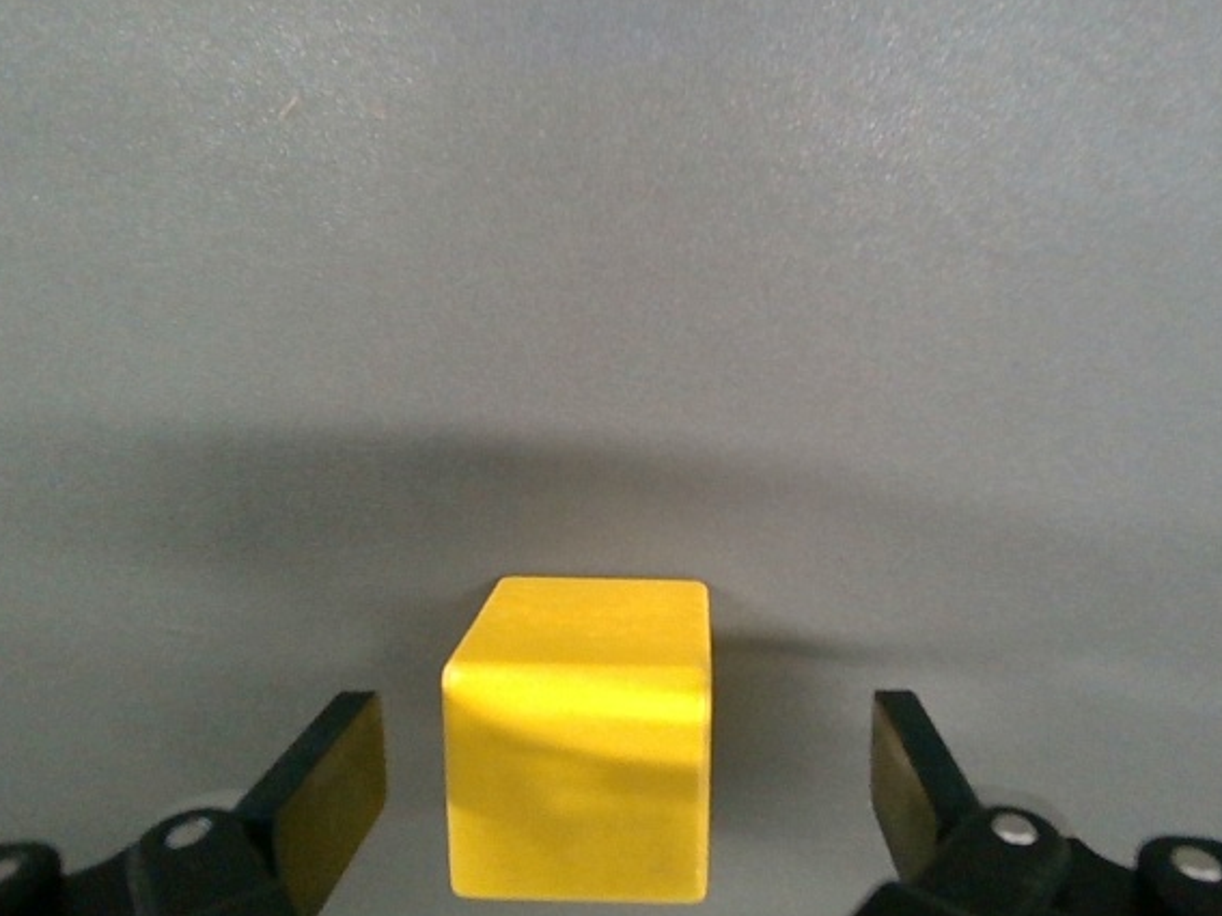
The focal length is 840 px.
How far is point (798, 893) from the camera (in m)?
0.211
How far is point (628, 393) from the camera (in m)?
0.193
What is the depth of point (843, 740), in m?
0.205
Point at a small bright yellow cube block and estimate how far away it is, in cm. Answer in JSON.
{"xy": [576, 679], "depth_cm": 15.0}
